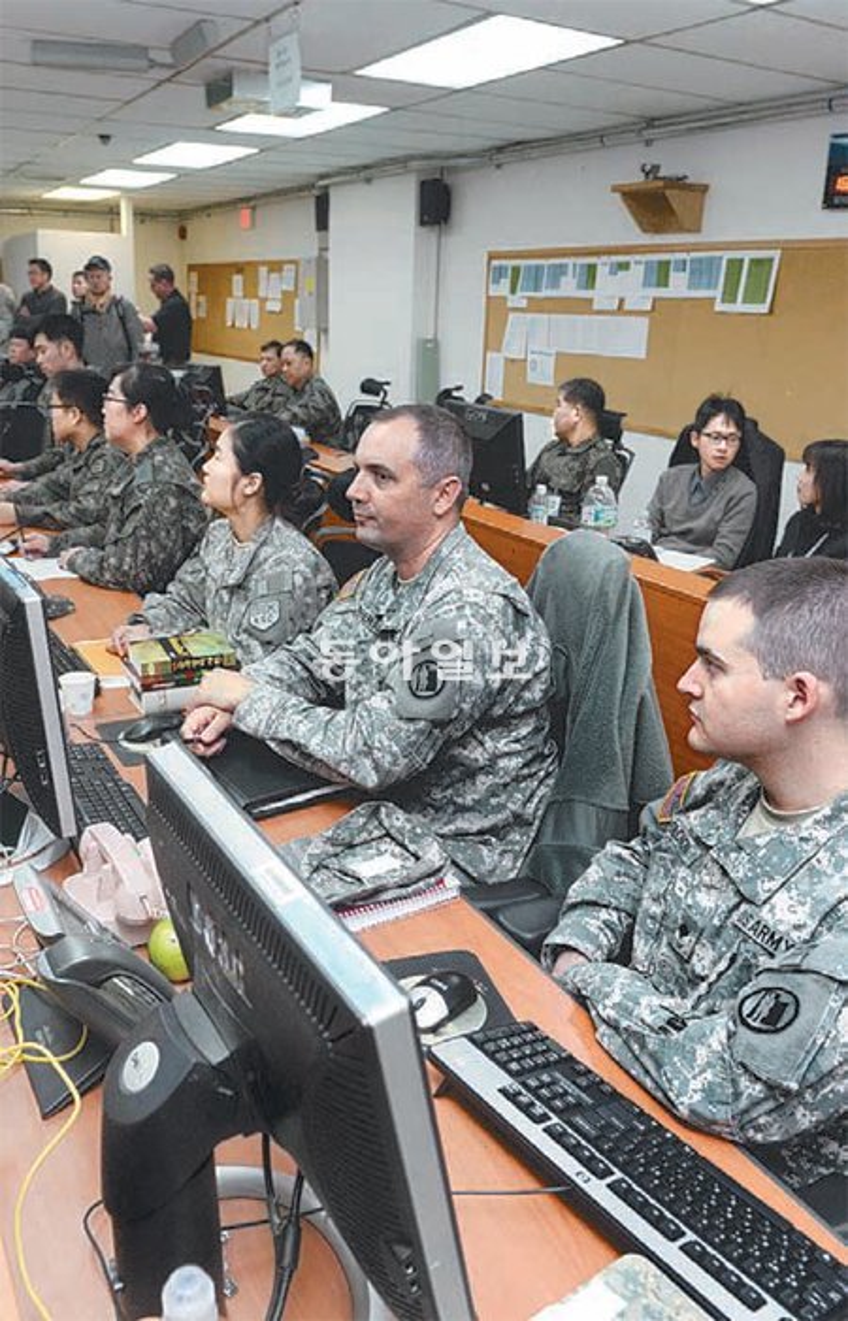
Range to the spiral notebook at (398, 905)?
1: 1.44 meters
2: 2.29 meters
2

What distance separates the computer monitor at (494, 453) from the camera?
1: 6.45 meters
2: 4.45 meters
2

What is the distance between the camera and the book with green cover at (178, 658)?
1: 1.75 meters
2: 4.92 meters
3: 2.93 meters
4: 8.24 meters
3

Distance of point (735, 903) from the lens?
1: 3.93 meters
2: 2.08 meters
2

